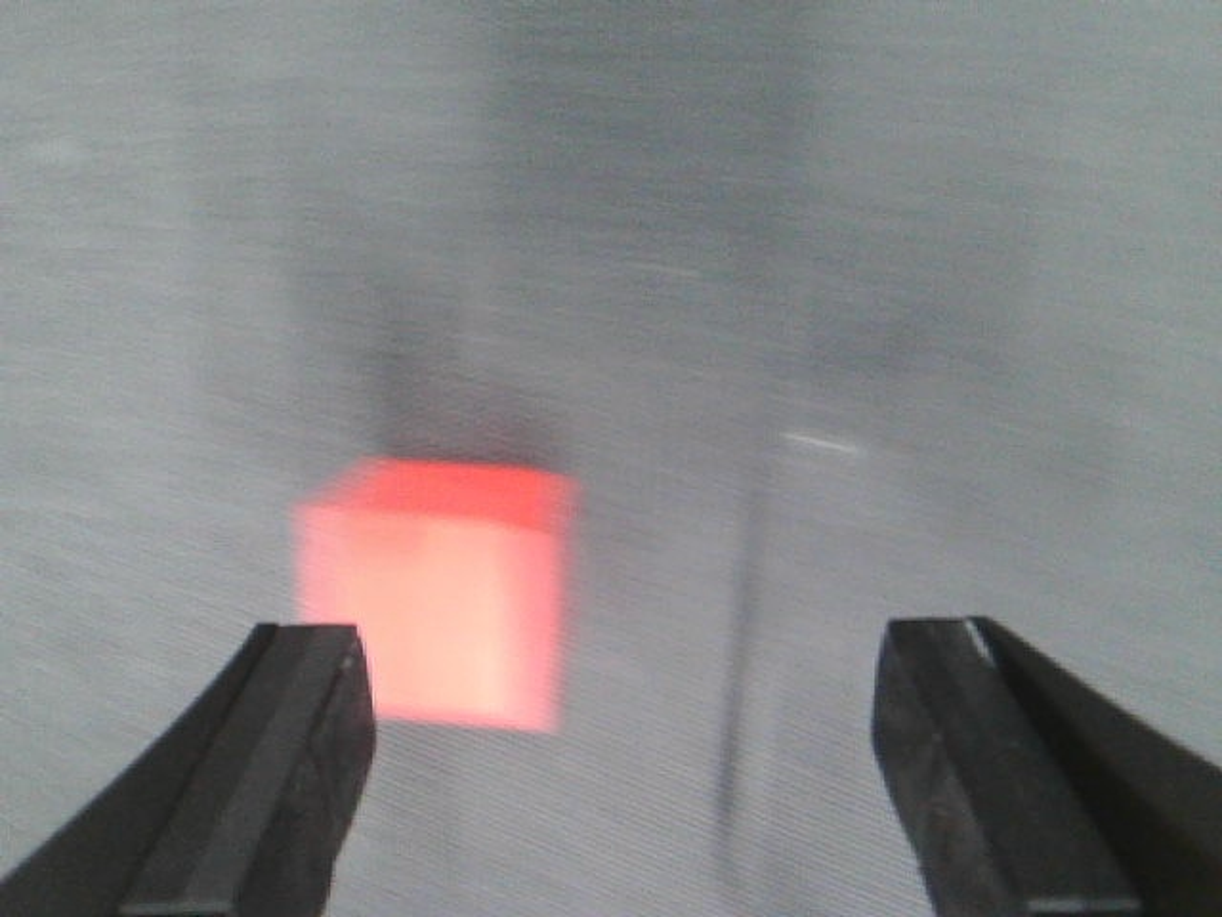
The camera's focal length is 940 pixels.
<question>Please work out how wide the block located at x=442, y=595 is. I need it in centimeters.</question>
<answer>That'd be about 5.2cm.</answer>
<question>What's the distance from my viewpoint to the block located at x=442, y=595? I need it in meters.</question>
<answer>About 0.144m from the camera.</answer>
